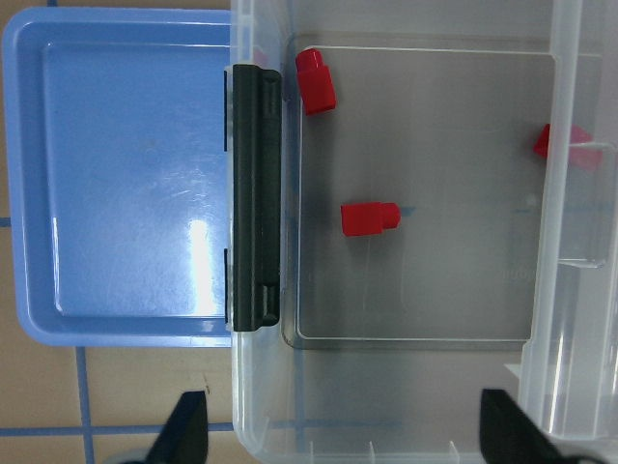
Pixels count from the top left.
> What's the camera depth reading for the spot at (x=565, y=446)?
(A) 342 mm (B) 190 mm (C) 616 mm (D) 105 mm
(A)
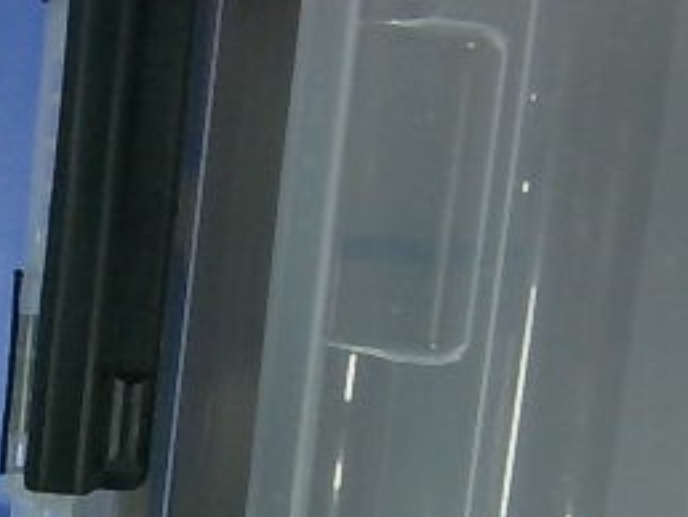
> What's the camera depth reading for the spot at (x=206, y=161)?
(A) 890 mm (B) 476 mm (C) 136 mm (D) 255 mm
(B)
